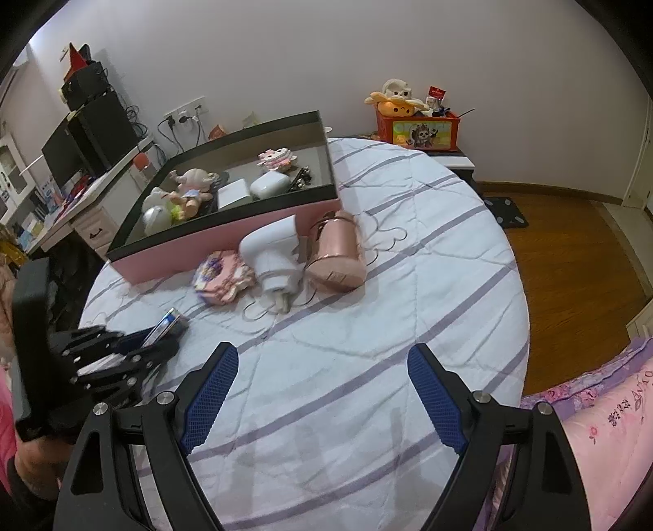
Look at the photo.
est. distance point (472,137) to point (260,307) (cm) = 141.4
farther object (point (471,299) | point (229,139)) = point (229,139)
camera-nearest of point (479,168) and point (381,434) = point (381,434)
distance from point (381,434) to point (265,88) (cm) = 124.8
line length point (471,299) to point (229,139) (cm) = 40.4
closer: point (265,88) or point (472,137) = point (265,88)
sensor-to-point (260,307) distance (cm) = 20.4
